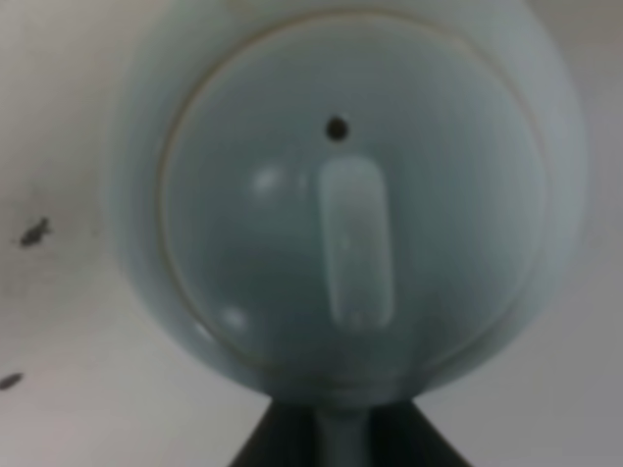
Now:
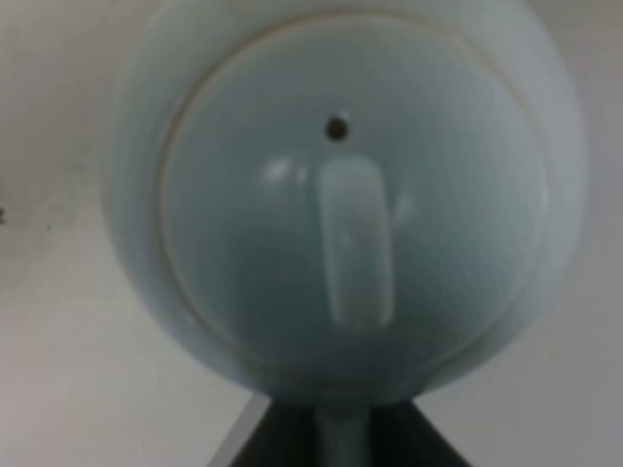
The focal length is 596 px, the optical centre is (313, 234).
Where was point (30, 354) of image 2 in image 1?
[99, 365]
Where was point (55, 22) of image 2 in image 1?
[67, 14]
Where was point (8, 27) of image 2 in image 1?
[20, 26]
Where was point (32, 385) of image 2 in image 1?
[106, 395]
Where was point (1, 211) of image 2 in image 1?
[46, 220]
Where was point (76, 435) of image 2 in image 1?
[157, 443]
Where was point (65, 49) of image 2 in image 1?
[82, 42]
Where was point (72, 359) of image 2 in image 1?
[141, 366]
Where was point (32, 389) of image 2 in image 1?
[107, 399]
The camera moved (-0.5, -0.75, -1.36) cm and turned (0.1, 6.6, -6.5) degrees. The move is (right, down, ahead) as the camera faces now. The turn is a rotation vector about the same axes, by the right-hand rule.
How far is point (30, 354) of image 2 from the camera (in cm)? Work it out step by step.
Match in image 1: (99, 365)
Lens distortion: small
With the camera's turn undone = (99, 365) rotated by (-0.1, -6.6, 6.5) degrees = (3, 342)
Shift in x = 3 - 30 = -27 px
Pixels from centre = 3 - 313 = -310 px
Depth = (focal length * move right - pixels from centre * move ahead) / shift = (596 * (-0.5) - (-310) * (-1.36)) / (-27) = (-298 - 421.6) / (-27) = -719.6 / (-27) = 26.7 cm
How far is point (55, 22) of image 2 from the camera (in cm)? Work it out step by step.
Match in image 1: (67, 14)
Lens distortion: small
With the camera's turn undone = (67, 14) rotated by (-0.1, -6.6, 6.5) degrees = (11, -29)
Shift in y = -29 - 22 = -51 px
Pixels from centre = -29 - 234 = -263 px
Depth = (focal length * move down - pixels from centre * move ahead) / shift = (596 * (-0.75) - (-263) * (-1.36)) / (-51) = (-447 - 357.68) / (-51) = -804.68 / (-51) = 15.8 cm
